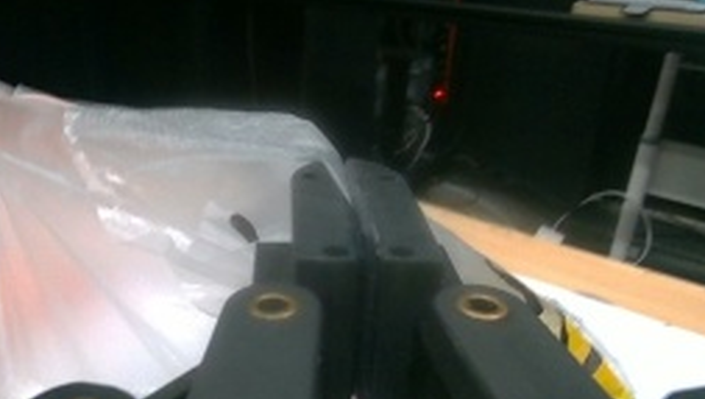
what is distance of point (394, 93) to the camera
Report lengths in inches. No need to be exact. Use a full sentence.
Point (394, 93) has a depth from the camera of 78 in.

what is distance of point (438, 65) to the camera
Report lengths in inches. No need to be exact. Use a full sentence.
Point (438, 65) has a depth from the camera of 81 in.

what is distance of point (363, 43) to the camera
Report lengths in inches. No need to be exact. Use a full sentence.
Point (363, 43) has a depth from the camera of 67 in.

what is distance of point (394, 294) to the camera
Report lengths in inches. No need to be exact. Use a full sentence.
Point (394, 294) has a depth from the camera of 3 in.

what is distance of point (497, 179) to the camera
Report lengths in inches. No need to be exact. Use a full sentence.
Point (497, 179) has a depth from the camera of 79 in.

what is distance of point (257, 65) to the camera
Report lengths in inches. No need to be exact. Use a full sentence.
Point (257, 65) has a depth from the camera of 63 in.

